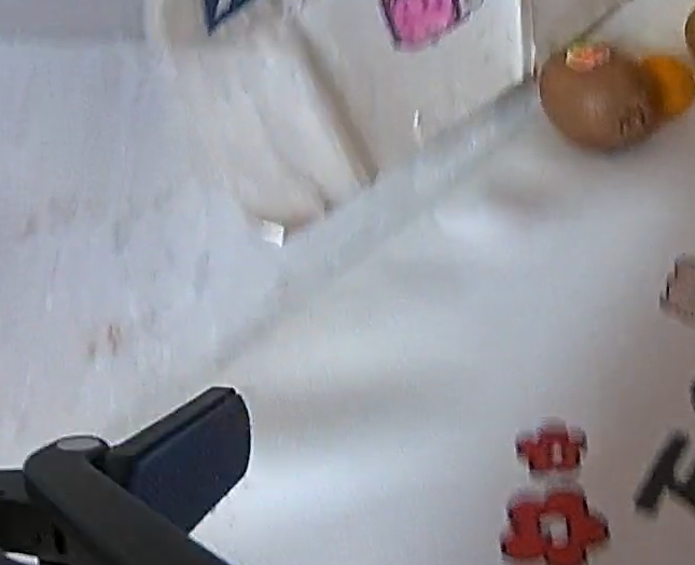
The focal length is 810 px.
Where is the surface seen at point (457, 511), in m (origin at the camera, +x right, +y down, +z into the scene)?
(0.031, 0.069, 0.232)

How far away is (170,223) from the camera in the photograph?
264 mm

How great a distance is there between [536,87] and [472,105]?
0.256ft

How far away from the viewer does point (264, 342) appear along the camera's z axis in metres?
0.300

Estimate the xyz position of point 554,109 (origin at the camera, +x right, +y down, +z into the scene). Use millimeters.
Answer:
(98, -82, 365)

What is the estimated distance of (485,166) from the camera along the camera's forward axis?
0.372m

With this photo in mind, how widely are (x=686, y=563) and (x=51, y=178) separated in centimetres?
21.4

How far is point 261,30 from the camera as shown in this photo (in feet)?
0.857

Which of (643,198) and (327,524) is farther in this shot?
(643,198)

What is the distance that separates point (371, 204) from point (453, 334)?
7.1cm

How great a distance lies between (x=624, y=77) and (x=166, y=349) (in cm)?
23.7

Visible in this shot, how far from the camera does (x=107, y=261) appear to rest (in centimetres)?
25.1

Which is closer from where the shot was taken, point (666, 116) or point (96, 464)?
point (96, 464)

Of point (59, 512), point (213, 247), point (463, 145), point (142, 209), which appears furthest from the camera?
point (463, 145)

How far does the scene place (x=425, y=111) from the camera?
0.321 m

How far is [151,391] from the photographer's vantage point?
0.279m

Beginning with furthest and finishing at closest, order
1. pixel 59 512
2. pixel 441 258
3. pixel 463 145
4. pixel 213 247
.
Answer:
pixel 463 145, pixel 441 258, pixel 213 247, pixel 59 512

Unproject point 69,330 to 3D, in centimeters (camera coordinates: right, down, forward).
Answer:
(-9.0, 1.7, 24.7)

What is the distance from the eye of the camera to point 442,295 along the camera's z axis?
0.309 meters

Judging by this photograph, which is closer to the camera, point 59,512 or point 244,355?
point 59,512

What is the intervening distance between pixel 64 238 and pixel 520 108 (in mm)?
250

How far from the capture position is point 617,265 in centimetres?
30.7

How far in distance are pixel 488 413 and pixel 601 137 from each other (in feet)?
0.535
